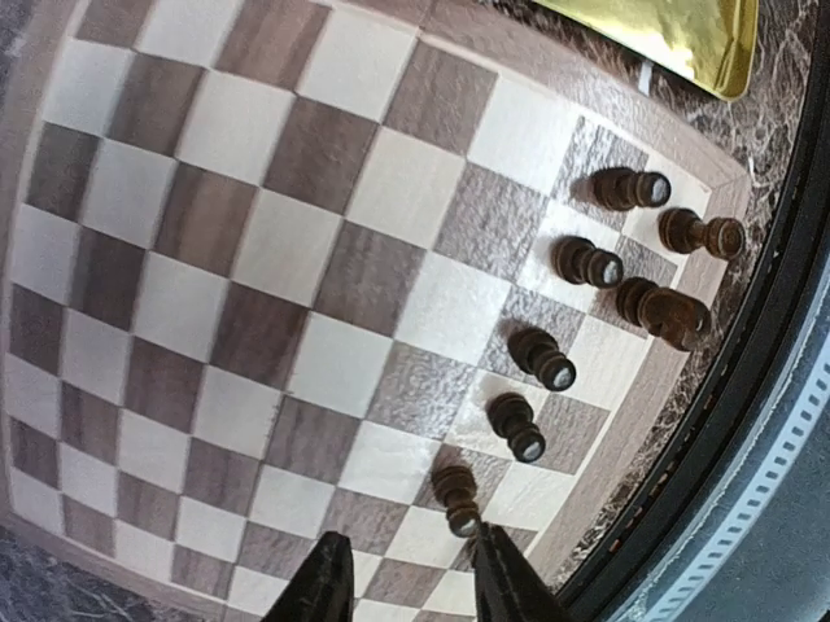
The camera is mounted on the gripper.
finger alignment to the pawn @ (x=684, y=232) (cm; use signs: + is right and down) ... [9, -6]
lateral gap to the gold tray @ (x=702, y=39) (cm; count right as positive) ... 13
tool tip to the gold tray @ (x=702, y=39) along axis (cm) ... 12
